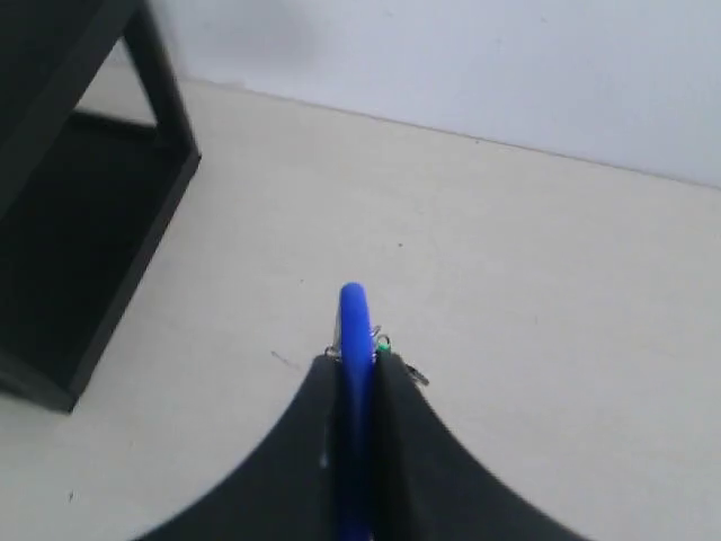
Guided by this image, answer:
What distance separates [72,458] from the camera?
0.344 meters

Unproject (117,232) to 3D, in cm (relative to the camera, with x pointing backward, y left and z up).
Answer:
(-40.5, 17.5, 1.0)

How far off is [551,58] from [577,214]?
12.9 centimetres

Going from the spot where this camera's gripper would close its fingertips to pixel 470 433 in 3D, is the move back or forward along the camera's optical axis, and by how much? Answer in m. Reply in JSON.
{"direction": "forward", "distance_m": 0.246}

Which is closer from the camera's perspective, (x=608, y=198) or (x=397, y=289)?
(x=397, y=289)

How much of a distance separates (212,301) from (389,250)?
0.451ft

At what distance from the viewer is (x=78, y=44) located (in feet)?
0.896

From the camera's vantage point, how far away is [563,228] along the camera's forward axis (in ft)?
1.472

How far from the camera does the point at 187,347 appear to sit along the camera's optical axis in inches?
15.10

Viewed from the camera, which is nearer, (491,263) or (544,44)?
(544,44)

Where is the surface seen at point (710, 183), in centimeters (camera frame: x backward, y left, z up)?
(-47.8, -30.0, 5.4)

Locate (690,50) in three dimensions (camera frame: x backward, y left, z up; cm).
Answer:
(-37.2, -22.0, 13.0)

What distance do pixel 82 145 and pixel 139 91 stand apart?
83mm

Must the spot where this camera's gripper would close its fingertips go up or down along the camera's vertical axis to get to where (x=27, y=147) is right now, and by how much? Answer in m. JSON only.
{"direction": "up", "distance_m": 0.077}

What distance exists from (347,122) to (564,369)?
0.269 metres

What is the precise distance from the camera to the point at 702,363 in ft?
1.315

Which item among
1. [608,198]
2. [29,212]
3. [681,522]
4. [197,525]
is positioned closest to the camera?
[197,525]

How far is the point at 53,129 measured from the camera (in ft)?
0.886

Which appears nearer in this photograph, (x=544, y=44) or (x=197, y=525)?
(x=197, y=525)

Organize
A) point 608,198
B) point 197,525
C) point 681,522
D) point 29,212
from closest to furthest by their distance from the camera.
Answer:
point 197,525, point 681,522, point 29,212, point 608,198

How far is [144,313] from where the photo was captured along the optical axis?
1.294ft

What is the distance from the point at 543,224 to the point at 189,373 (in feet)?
0.956

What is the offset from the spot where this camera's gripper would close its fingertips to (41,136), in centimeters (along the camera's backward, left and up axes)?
(-14.2, 14.8, 8.3)

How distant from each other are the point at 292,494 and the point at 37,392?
0.310 metres

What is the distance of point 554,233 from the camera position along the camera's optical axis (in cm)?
44.5

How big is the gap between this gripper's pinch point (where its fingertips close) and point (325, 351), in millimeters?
265

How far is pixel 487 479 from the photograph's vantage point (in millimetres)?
73
